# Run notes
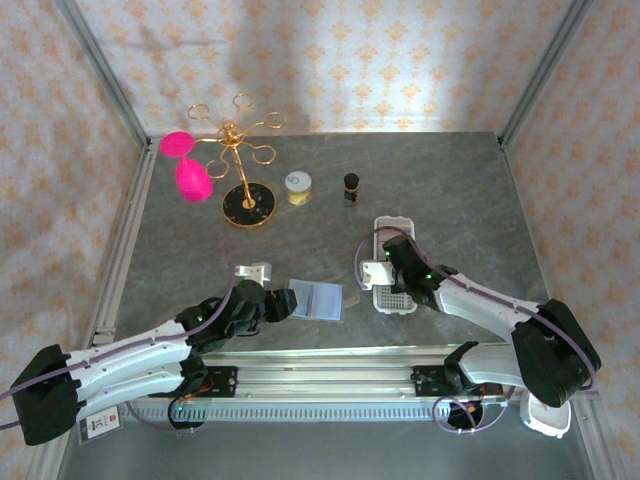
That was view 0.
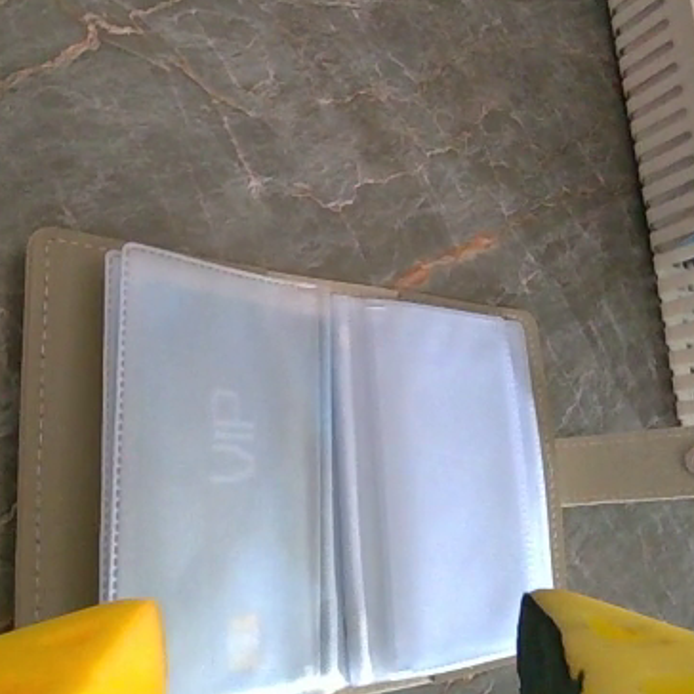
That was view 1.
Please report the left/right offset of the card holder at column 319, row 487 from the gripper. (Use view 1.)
Maybe 4 millimetres to the left.
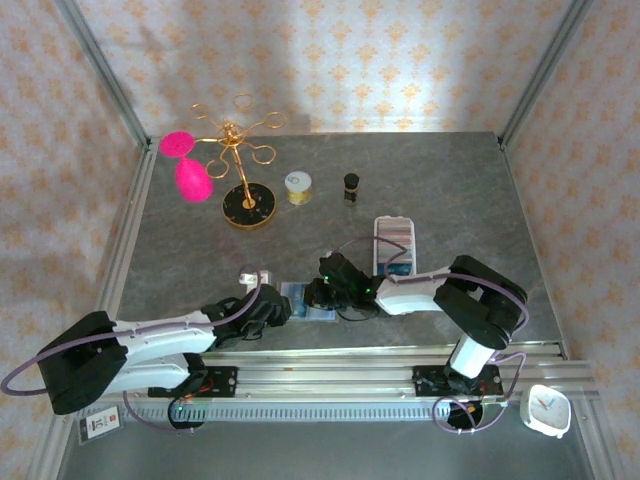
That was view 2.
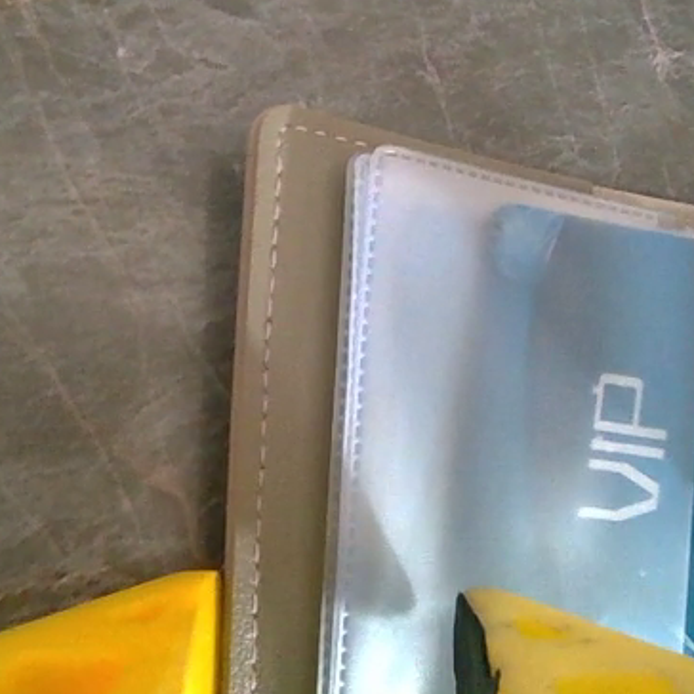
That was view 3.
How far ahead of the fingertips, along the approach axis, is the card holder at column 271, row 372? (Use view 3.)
15 millimetres in the pointing direction.
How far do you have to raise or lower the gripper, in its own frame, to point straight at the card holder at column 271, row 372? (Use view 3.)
29 millimetres up.
